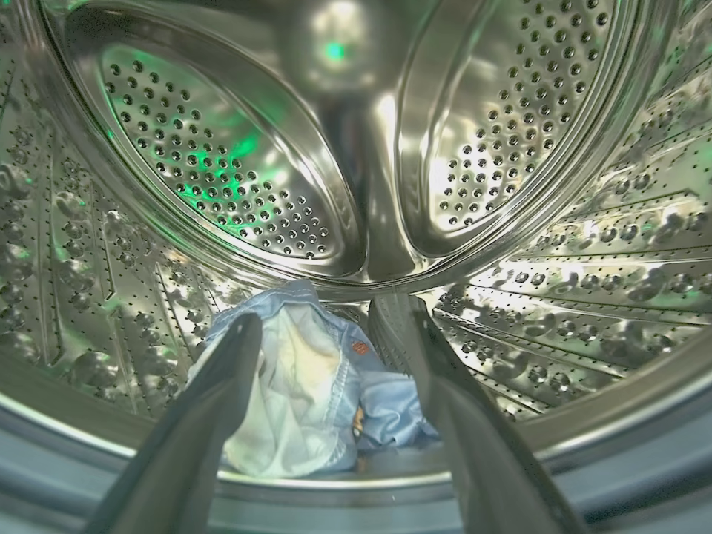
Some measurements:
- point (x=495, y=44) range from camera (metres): 0.30
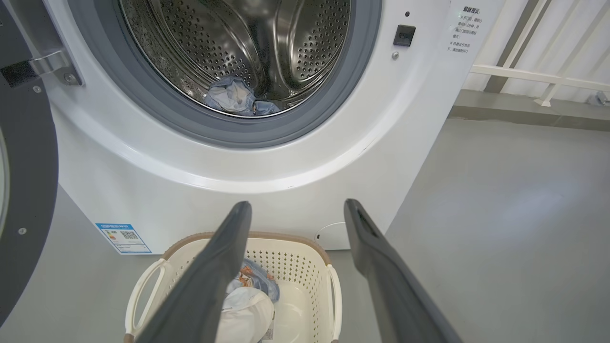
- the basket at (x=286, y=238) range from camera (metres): 0.43
